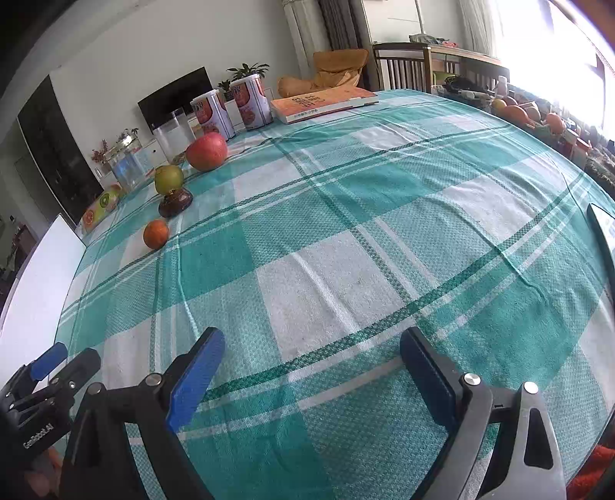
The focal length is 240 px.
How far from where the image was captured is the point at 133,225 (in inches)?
11.47

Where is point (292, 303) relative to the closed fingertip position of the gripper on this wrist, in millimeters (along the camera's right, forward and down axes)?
(-13, 15, -12)

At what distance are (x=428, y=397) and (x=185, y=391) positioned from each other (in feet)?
0.309

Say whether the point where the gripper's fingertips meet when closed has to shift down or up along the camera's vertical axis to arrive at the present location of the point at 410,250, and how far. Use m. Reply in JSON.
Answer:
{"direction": "up", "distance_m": 0.046}

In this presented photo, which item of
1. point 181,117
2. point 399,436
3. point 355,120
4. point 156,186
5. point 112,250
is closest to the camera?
point 399,436

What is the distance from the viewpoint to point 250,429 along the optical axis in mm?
98

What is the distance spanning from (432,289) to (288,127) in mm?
389

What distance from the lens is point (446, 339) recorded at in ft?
0.352

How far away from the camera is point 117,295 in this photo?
0.631ft

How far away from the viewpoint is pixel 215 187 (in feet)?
0.916

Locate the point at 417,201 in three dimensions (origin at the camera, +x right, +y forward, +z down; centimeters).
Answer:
(8.9, 18.0, -5.3)

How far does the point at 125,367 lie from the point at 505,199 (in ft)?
1.192

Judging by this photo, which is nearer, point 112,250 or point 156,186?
point 112,250

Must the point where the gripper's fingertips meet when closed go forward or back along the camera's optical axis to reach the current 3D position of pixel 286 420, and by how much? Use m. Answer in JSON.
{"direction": "back", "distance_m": 0.030}

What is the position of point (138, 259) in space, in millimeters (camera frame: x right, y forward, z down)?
(-201, 223, -7)

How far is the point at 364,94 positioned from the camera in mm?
394

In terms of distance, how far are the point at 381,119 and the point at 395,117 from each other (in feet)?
0.088

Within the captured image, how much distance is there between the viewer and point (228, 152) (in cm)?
36.6

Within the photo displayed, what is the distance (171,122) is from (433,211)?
0.505 meters

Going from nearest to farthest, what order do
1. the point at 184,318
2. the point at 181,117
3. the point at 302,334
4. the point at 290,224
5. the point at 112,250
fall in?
1. the point at 302,334
2. the point at 184,318
3. the point at 290,224
4. the point at 112,250
5. the point at 181,117

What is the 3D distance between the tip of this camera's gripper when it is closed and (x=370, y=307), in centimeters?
3.5

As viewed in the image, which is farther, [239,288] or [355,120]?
[355,120]

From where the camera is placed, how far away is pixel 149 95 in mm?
1655

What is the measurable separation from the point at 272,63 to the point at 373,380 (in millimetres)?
3030

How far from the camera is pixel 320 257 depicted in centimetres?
16.4

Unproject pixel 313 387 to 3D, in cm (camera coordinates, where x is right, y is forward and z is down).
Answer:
(0.1, 10.9, 6.3)

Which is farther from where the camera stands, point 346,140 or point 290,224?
point 346,140
